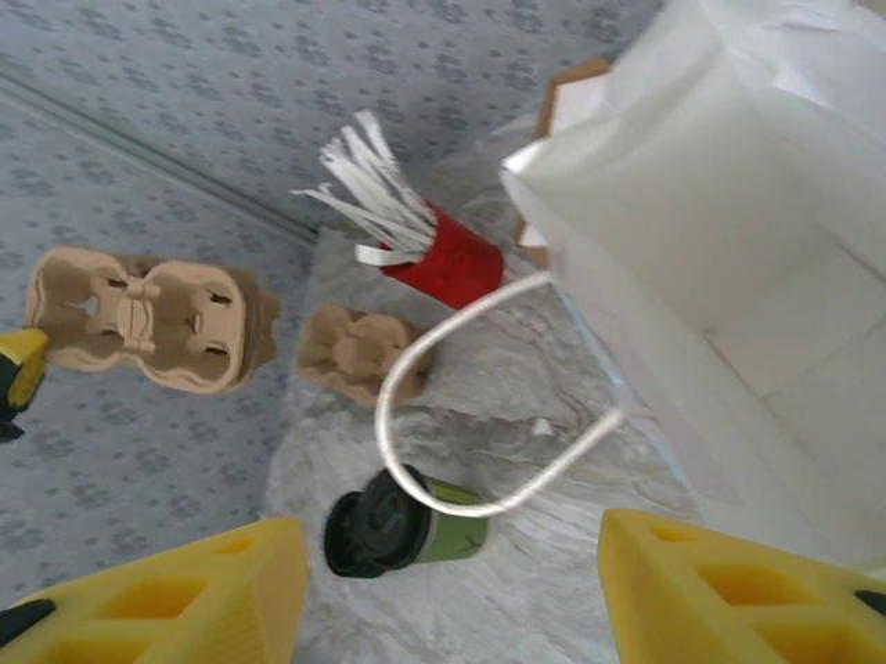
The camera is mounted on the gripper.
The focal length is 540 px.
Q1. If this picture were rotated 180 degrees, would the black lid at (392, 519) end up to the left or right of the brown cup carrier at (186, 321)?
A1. left

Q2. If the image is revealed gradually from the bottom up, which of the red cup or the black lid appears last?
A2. the red cup

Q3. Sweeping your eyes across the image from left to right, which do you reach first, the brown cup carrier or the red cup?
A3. the brown cup carrier

